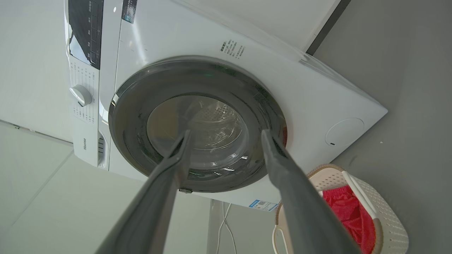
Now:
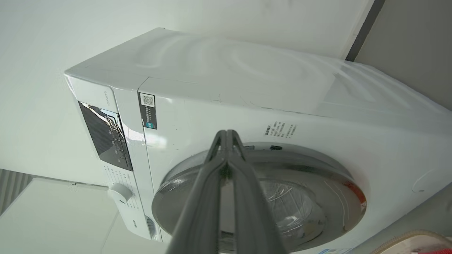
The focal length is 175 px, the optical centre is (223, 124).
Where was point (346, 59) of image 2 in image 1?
[307, 52]
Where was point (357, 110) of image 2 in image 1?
[292, 57]
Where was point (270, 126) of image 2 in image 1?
[225, 43]
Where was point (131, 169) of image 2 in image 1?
[98, 67]
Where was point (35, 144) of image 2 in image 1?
out of view
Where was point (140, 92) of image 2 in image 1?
out of view
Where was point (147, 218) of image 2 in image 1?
[100, 137]
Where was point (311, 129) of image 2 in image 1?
[255, 55]
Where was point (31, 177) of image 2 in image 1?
out of view
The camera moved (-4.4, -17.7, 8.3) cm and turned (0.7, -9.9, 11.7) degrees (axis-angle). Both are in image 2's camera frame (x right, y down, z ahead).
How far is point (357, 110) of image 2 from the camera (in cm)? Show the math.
Match in image 1: (292, 57)
Lens distortion: small
With the camera's turn undone = (292, 57) rotated by (-0.7, 9.9, -11.7) degrees = (312, 37)
Shift in y = 37 - 110 = -73 px
Pixels from centre = 37 - 124 = -87 px
Depth = (focal length × move down - pixels from centre × move ahead) / shift = (175 × (-17.7) - (-87) × 8.3) / (-73) = (-3097.5 - (-722.1)) / (-73) = -2375.4 / (-73) = 32.5 cm
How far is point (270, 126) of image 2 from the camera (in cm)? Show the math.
Match in image 1: (225, 43)
Lens distortion: small
With the camera's turn undone = (225, 43) rotated by (-0.7, 9.9, -11.7) degrees = (239, 43)
Shift in y = 43 - 126 = -83 px
Pixels from centre = 43 - 124 = -81 px
Depth = (focal length × move down - pixels from centre × move ahead) / shift = (175 × (-17.7) - (-81) × 8.3) / (-83) = (-3097.5 - (-672.3)) / (-83) = -2425.2 / (-83) = 29.2 cm
